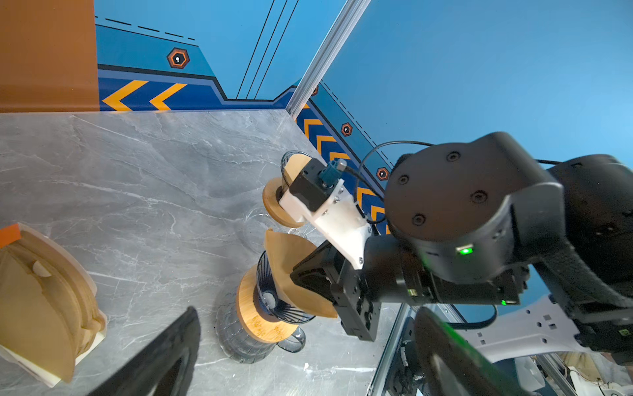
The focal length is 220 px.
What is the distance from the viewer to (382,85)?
2.287 feet

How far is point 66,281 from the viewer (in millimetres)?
231

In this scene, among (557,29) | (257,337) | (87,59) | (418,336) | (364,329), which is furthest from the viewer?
(557,29)

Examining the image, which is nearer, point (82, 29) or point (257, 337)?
point (257, 337)

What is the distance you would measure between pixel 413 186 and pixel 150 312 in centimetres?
37.4

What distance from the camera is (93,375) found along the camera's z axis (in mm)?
256

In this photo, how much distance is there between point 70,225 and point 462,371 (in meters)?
0.458

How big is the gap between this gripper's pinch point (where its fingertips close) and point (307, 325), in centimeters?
38.9

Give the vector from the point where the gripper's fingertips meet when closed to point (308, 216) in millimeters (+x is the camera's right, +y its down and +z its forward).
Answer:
(0, -32, 98)

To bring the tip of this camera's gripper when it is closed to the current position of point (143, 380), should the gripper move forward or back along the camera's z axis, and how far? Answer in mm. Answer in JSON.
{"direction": "back", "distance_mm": 33}

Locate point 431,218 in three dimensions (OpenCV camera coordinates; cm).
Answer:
(6.3, 1.2, 11.4)

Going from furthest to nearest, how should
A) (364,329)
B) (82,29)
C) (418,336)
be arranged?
(82,29) → (364,329) → (418,336)

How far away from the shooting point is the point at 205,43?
0.491 m

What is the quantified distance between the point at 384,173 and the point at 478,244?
0.690 meters

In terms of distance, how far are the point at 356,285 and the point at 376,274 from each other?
0.066 feet

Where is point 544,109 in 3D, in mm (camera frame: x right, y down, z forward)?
(551, -183, 517)

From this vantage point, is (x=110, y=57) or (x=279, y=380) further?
(x=110, y=57)

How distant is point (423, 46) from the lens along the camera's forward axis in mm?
613

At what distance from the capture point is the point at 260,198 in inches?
21.21

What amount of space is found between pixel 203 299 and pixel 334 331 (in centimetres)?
26.6

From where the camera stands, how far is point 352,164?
0.823 m

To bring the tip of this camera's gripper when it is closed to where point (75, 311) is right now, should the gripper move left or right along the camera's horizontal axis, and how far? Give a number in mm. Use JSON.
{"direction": "left", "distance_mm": 250}

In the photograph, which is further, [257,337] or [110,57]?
[110,57]

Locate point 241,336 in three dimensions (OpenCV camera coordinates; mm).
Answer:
(-93, 184, 307)

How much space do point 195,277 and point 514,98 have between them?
0.790m

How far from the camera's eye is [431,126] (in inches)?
25.63

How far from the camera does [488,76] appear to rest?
0.555 metres
